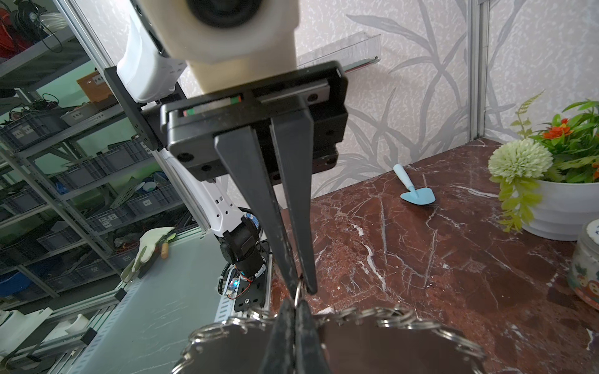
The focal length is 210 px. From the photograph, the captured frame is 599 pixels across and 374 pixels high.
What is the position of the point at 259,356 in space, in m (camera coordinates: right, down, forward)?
(-0.016, 0.081, 0.108)

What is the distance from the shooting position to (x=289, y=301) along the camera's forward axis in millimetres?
88

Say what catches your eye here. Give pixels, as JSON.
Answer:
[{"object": "keyring", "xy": [299, 292]}]

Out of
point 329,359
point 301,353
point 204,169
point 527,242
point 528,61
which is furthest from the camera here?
point 528,61

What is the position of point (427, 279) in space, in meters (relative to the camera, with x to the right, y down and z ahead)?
(0.240, 0.150, 0.370)

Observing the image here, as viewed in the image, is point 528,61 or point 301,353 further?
point 528,61

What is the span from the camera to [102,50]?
1.944 ft

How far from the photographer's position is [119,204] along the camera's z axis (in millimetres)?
2074

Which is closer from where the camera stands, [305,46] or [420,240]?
[420,240]

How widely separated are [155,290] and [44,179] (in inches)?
92.67

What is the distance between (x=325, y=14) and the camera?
0.586 meters

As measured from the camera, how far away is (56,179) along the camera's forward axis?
6.467 feet

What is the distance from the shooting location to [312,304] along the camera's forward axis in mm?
410

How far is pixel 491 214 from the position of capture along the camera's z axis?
429 mm

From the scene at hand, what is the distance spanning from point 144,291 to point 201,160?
72.4 centimetres

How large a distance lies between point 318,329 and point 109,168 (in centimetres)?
248.6

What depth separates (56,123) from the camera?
174.8 cm

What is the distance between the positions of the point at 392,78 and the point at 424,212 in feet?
1.341
